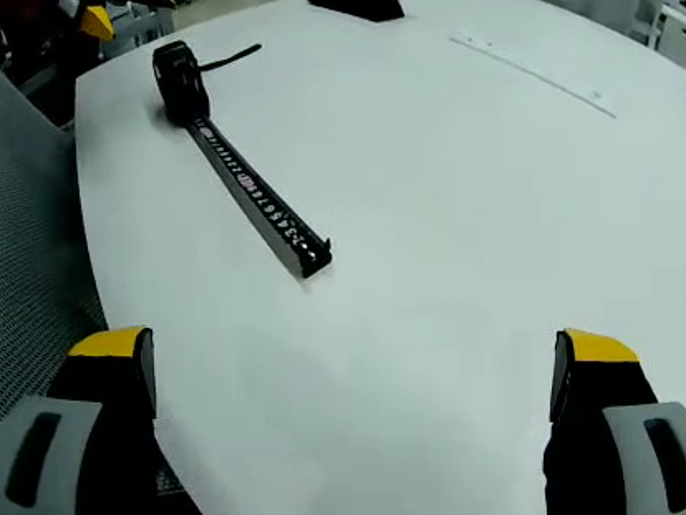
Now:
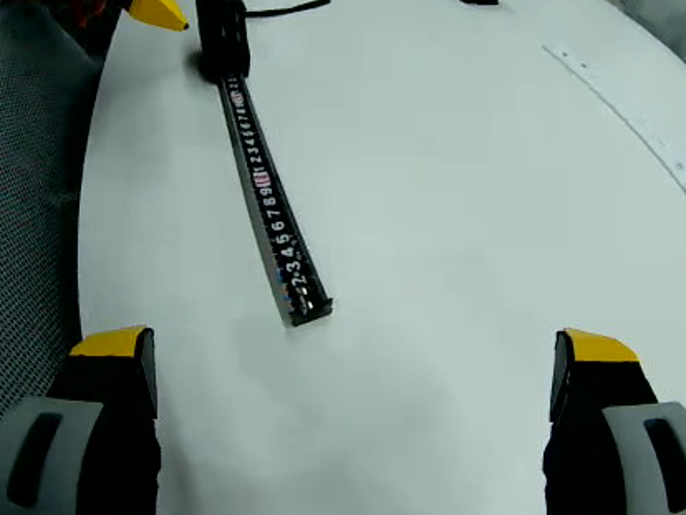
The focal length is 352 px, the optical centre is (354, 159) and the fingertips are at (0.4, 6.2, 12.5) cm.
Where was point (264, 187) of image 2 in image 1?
[250, 186]
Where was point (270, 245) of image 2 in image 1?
[270, 229]
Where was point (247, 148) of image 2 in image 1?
[227, 163]
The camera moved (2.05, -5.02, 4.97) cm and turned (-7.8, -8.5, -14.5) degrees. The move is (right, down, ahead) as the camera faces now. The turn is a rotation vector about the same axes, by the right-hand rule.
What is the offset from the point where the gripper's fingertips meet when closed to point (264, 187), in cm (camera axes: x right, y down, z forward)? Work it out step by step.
Match in image 1: (250, 186)
Lens distortion: small
Without the rotation = (250, 186) rotated by (7.8, 8.5, 14.5) degrees = (307, 119)
Shift in y = 119 - 187 = -68 px
Pixels from centre = 119 - 159 = -40 px
Depth = (focal length × move down - pixels from centre × move ahead) / shift = (352 × (-5.02) - (-40) × 4.97) / (-68) = (-1767.04 - (-198.8)) / (-68) = -1568.24 / (-68) = 23.1 cm
Right of the camera ≈ -6.1 cm
Down from the camera ≈ 1.9 cm
Offset = (right, down, depth) - fingertips = (-6.1, 1.9, 23.1) - (0.4, 6.2, 12.5) = (-6.5, -4.3, 10.6) cm
If I closed now, would that point be between the fingertips? no
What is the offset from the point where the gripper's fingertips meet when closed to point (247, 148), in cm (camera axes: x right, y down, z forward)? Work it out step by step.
Match in image 1: (227, 163)
Lens distortion: small
Without the rotation = (227, 163) rotated by (7.8, 8.5, 14.5) degrees = (291, 91)
Shift in y = 91 - 148 = -57 px
Pixels from centre = 91 - 159 = -68 px
Depth = (focal length × move down - pixels from centre × move ahead) / shift = (352 × (-5.02) - (-68) × 4.97) / (-57) = (-1767.04 - (-337.96)) / (-57) = -1429.08 / (-57) = 25.1 cm
Right of the camera ≈ -7.8 cm
Down from the camera ≈ -0.8 cm
Offset = (right, down, depth) - fingertips = (-7.8, -0.8, 25.1) - (0.4, 6.2, 12.5) = (-8.2, -7.0, 12.6) cm
If I closed now, would that point be between the fingertips? no
